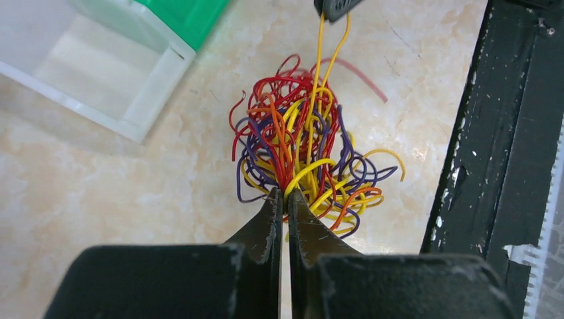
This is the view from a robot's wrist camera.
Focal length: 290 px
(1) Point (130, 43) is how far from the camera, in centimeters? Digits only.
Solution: 34.9
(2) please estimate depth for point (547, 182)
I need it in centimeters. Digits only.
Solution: 33.4
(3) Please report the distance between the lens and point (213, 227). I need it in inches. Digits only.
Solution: 12.5
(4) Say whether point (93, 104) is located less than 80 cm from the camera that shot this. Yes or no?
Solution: Yes
